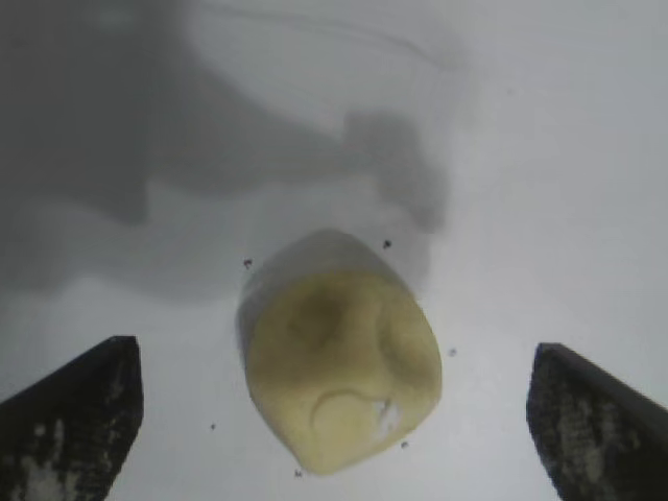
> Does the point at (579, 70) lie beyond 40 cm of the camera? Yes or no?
No
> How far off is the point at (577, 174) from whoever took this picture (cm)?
19.0 cm
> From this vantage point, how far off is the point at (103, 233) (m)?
0.186 m
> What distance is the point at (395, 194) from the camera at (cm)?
18.8 cm
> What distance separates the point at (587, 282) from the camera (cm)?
19.2 cm
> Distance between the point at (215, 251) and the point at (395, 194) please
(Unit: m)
0.066 m
